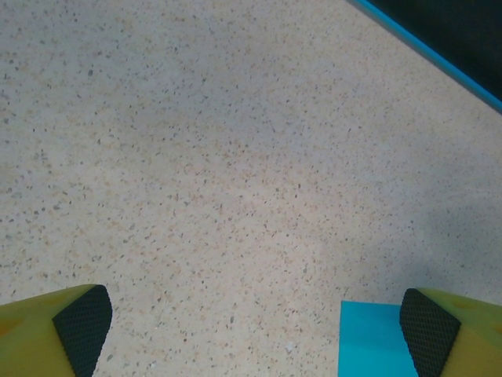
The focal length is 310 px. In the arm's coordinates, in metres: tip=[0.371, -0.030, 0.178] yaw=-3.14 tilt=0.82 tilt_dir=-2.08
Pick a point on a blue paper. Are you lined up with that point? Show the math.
Blue paper: pixel (373, 347)
Going straight down, the gripper lands at: (157, 272)
Offset right in the picture: about 0.225 m
Offset up in the picture: about -0.080 m
Picture right, in the arm's axes = (cos(yaw), sin(yaw)) = (cos(-3.14), sin(-3.14)) = (-1.000, -0.002)
Picture up, in the arm's axes = (-sin(yaw), cos(yaw)) = (0.002, -1.000)
Move = offset right * picture right + offset up * picture up = 0.225 * (-1.000, -0.002) + (-0.080) * (0.002, -1.000) = (-0.225, 0.080) m
New position = tip + move = (0.371, -0.030) + (-0.225, 0.080) = (0.146, 0.050) m
Distance to move = sqrt((-0.225)^2 + 0.080^2) = 0.239 m
Lined up (within 0.02 m)? 0.239 >= 0.02, so no
